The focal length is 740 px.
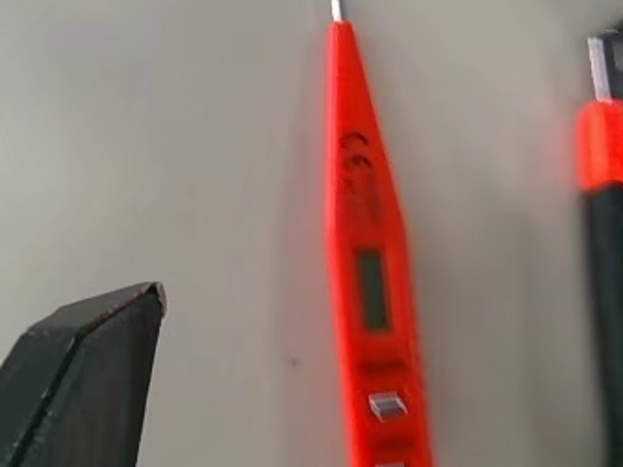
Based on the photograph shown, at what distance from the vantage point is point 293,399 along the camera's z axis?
13.7 cm

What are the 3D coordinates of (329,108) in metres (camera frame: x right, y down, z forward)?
(0.004, -0.024, 0.144)

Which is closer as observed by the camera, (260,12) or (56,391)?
(56,391)

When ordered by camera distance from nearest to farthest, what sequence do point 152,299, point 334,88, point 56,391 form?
point 56,391
point 152,299
point 334,88

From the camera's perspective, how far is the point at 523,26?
149 millimetres

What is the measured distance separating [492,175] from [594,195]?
0.020 meters

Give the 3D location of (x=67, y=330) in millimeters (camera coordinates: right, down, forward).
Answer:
(-26, 10, 79)

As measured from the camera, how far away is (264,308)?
140mm

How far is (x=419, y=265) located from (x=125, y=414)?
72mm

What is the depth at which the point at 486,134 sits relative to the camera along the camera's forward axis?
0.147 m

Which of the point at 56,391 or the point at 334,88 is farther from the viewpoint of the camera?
the point at 334,88

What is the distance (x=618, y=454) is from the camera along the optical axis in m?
0.135

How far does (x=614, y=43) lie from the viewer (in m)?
0.147

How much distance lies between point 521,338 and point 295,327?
4.4 cm

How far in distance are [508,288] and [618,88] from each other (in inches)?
1.83

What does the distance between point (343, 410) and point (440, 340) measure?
2.3 cm

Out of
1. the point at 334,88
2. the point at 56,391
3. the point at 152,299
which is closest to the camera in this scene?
the point at 56,391

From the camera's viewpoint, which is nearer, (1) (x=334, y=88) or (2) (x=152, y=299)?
(2) (x=152, y=299)

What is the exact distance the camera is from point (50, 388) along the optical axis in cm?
7.0

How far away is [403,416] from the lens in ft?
0.435

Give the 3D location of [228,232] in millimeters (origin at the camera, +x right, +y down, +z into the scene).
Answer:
(-15, 0, 141)

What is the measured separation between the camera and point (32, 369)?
0.073 metres
